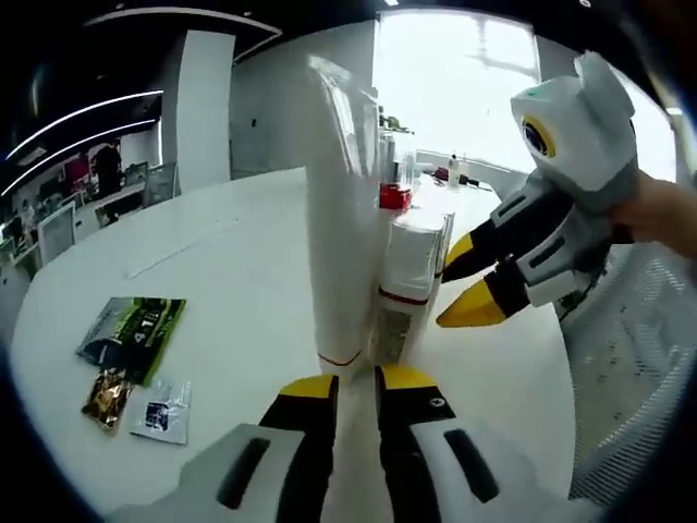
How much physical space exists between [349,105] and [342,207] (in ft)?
0.136

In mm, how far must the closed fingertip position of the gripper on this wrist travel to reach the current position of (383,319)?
27

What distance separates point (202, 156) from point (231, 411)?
293.6 cm

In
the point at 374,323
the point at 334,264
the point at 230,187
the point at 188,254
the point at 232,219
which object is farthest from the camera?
the point at 230,187

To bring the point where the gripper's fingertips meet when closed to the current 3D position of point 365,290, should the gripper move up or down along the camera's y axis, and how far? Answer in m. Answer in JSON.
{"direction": "up", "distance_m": 0.036}

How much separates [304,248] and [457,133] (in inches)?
88.15

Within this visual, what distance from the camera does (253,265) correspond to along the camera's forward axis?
294 millimetres

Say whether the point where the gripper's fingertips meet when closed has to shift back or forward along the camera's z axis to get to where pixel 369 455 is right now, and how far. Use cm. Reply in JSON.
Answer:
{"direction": "back", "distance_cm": 1.9}

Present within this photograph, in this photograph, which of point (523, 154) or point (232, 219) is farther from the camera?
point (523, 154)

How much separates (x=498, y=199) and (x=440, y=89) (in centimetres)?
165.3

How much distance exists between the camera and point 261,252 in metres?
0.328

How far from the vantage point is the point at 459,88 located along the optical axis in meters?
1.615

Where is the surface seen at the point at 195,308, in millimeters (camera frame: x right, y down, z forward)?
(-174, 52, 207)

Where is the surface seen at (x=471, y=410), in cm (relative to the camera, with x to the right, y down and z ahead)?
(8.8, 11.1, 12.9)

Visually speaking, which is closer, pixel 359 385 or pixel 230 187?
pixel 359 385

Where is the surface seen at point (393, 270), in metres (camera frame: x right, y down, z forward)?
(0.020, 0.004, 0.114)

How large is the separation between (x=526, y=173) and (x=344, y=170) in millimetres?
2440

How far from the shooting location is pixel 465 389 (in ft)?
0.482

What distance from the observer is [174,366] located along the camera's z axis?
5.51 inches

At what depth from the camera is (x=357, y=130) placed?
3.31 inches

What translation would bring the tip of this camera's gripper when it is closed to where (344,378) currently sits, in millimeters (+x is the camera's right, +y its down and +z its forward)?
(-4, 32, 24)

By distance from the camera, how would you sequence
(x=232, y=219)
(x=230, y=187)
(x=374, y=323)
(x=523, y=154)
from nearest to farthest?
(x=374, y=323) → (x=232, y=219) → (x=230, y=187) → (x=523, y=154)

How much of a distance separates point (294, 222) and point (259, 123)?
319.5 centimetres

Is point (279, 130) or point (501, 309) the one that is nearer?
point (501, 309)

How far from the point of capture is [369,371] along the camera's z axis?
0.165m

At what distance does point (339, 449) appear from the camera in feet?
0.357

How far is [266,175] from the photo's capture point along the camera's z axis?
1003mm
